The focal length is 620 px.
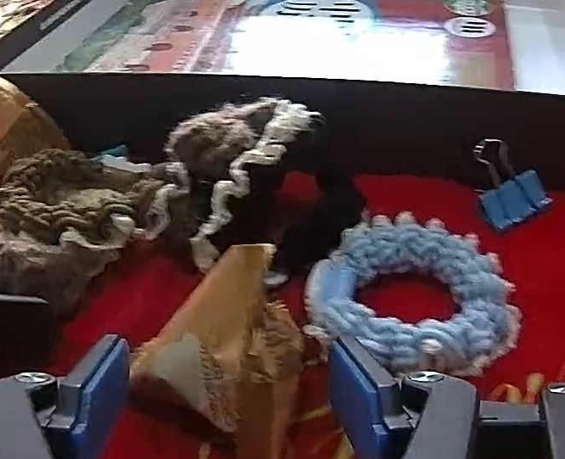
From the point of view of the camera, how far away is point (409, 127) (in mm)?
242

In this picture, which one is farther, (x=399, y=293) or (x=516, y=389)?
(x=399, y=293)

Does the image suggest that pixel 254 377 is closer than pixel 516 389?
Yes

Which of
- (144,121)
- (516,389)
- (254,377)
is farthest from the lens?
(144,121)

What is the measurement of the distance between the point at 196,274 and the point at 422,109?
0.345 feet

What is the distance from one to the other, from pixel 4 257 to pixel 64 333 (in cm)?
3.3

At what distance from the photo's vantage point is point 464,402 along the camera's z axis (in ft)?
0.289

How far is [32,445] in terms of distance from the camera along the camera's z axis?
0.071 metres

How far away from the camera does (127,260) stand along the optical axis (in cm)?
22.7

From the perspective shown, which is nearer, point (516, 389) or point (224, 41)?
point (516, 389)

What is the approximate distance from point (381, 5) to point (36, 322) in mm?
312

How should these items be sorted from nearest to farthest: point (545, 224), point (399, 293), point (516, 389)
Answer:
point (516, 389) < point (399, 293) < point (545, 224)

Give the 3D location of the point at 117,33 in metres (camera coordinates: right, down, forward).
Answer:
(-0.107, -0.128, 0.389)

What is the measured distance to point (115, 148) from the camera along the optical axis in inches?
11.22

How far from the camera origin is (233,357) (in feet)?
0.472

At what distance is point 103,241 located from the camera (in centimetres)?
21.2

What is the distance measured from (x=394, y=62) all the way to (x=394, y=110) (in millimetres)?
102

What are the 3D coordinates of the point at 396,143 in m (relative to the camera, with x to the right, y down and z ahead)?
(0.046, -0.034, 0.248)

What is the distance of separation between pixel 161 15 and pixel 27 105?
164 millimetres

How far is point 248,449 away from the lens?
15.7cm

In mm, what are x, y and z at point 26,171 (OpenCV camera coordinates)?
(-100, -22, 234)

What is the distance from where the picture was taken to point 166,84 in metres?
0.259

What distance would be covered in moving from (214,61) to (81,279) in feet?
0.592
